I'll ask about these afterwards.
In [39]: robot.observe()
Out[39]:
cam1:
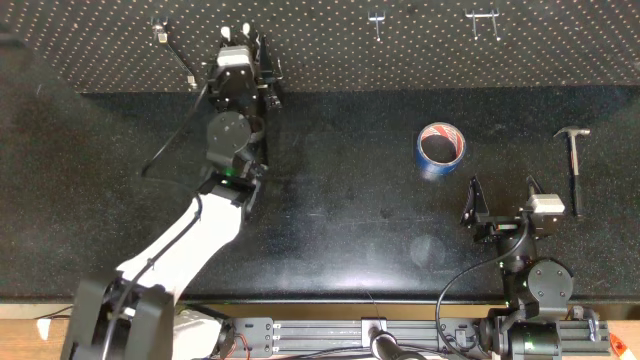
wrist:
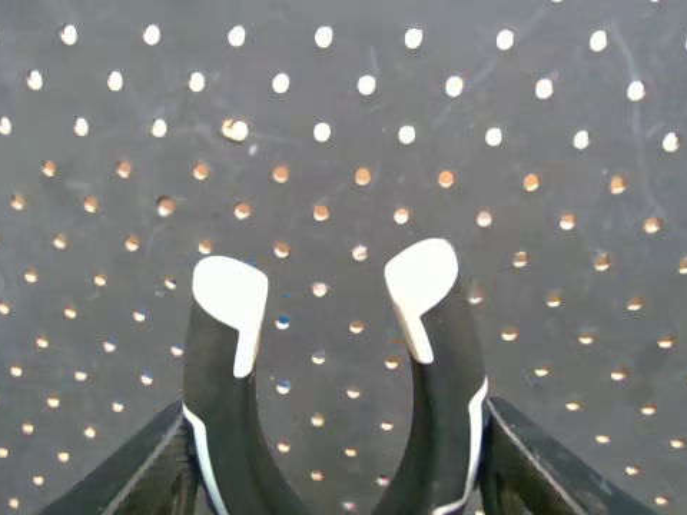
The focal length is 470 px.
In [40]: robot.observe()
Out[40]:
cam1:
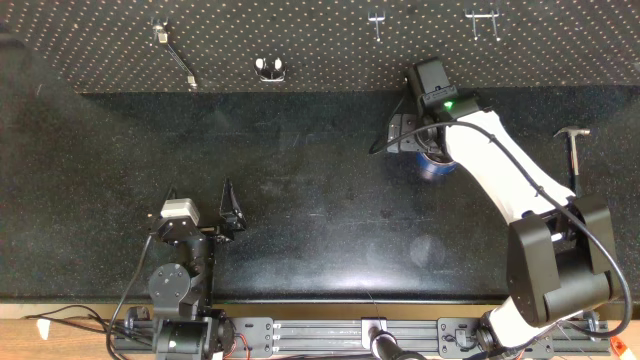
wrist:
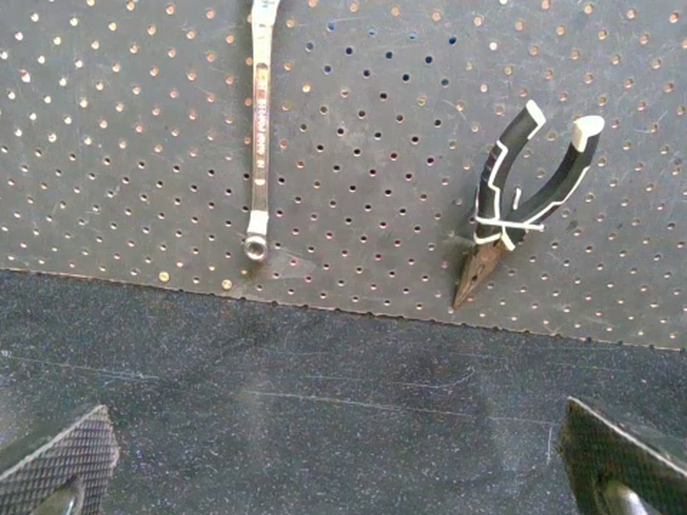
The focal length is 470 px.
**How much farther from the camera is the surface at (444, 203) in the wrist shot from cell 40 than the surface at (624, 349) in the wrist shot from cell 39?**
18.2 cm

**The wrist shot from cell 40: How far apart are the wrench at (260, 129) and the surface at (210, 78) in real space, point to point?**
4.8 cm

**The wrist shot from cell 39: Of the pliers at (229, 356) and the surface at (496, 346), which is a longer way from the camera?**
the surface at (496, 346)

